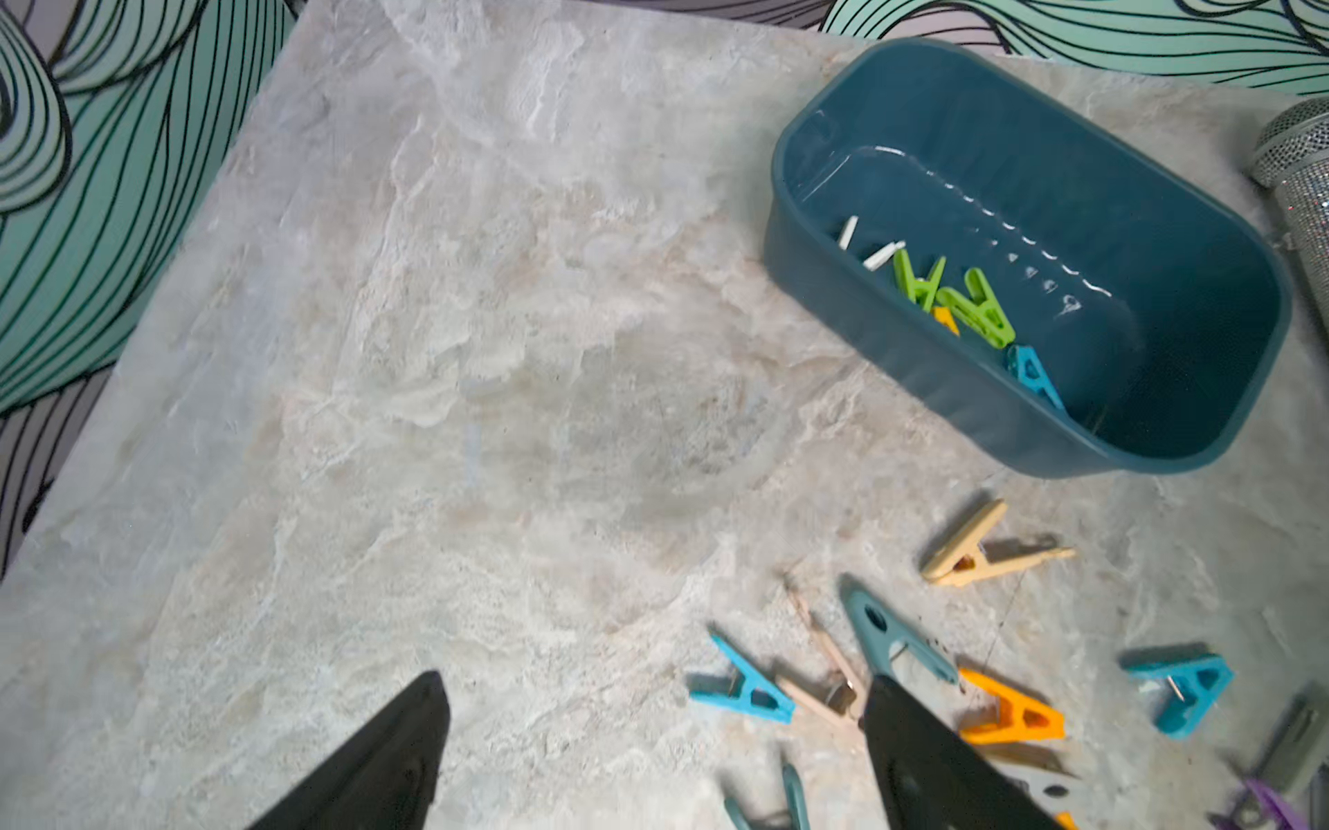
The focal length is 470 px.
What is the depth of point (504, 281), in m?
0.291
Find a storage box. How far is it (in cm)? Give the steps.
Position in the image: (862, 344)
Edges: (931, 409), (1105, 131)
Apparent size = sqrt((1105 - 931)^2 + (409 - 131)^2) = 328 px
Actual size ≈ 16.9 cm
Depth = focal length * actual size / apparent size = 470 * 16.9 / 328 = 24.2 cm
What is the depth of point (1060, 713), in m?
0.217
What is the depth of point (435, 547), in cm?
24.1
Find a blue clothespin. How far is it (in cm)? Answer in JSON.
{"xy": [745, 690], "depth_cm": 21.6}
